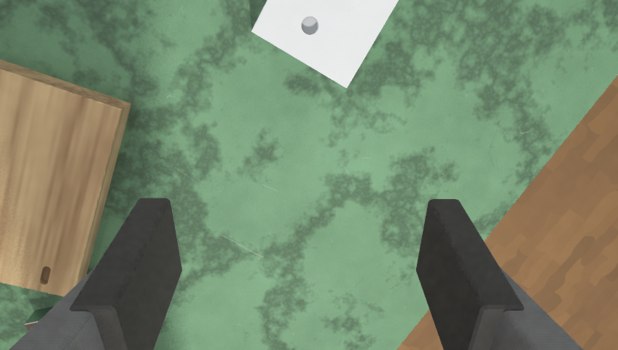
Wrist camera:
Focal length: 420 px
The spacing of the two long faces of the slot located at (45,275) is 0.5cm.
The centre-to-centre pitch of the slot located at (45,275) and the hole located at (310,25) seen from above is 21.9cm.
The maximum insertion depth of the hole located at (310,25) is 0.6cm.
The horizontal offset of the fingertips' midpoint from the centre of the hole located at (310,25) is 5.7cm.
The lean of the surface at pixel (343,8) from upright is 90 deg.
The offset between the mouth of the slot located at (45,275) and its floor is 0.4cm.
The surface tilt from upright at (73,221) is 90 deg.
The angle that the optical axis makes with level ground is 70 deg.
